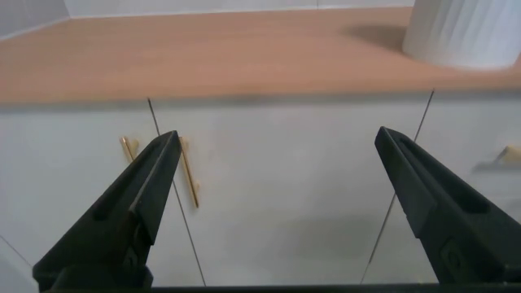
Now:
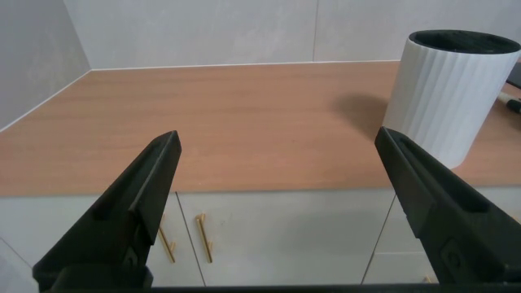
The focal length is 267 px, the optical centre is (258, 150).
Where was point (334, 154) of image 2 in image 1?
[350, 58]
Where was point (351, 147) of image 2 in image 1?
[370, 54]
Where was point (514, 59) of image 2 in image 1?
out of view
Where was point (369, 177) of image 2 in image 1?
[399, 72]
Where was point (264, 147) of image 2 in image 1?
[263, 55]
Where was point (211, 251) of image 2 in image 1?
[197, 193]
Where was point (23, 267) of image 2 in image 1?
out of view
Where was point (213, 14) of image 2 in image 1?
out of view
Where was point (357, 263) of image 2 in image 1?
[376, 212]
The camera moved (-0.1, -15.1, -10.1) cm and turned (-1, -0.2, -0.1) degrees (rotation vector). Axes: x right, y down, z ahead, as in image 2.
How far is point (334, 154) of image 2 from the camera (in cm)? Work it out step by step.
In image 1: (350, 58)
Lens distortion: small
With the camera's turn undone = (350, 58) rotated by (1, 0.2, 0.1) degrees = (352, 53)
Shift in y = 53 - 154 = -101 px
Pixels from centre = 53 - 150 = -97 px
Depth = (focal length * move down - pixels from centre * move ahead) / shift = (267 * (-15.1) - (-97) * (-10.1)) / (-101) = (-4031.7 - 979.7) / (-101) = -5011.4 / (-101) = 49.6 cm
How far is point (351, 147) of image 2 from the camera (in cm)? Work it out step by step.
In image 1: (370, 54)
Lens distortion: small
With the camera's turn undone = (370, 54) rotated by (1, 0.2, 0.1) degrees = (372, 49)
Shift in y = 49 - 147 = -98 px
Pixels from centre = 49 - 150 = -101 px
Depth = (focal length * move down - pixels from centre * move ahead) / shift = (267 * (-15.1) - (-101) * (-10.1)) / (-98) = (-4031.7 - 1020.1) / (-98) = -5051.8 / (-98) = 51.5 cm
